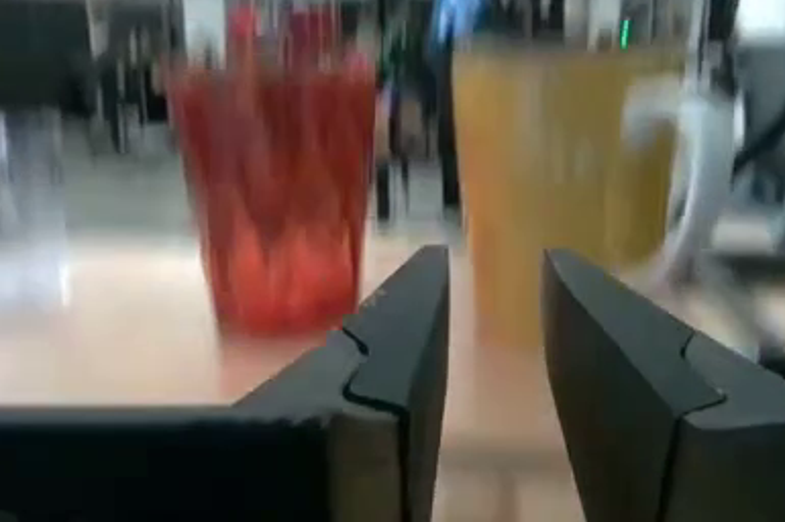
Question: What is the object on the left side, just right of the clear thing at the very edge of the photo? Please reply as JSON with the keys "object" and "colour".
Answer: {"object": "cup", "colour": "red"}

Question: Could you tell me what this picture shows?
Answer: A blurry close-up from a gripper with two dark jaws, facing some drinkware on a light-coloured surface in a busy indoor space.

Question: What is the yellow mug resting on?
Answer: The yellow mug is on a light-coloured tabletop.

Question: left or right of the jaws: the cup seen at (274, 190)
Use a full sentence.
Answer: With the gripper as reference, the cup seen at (274, 190) sits to the left.

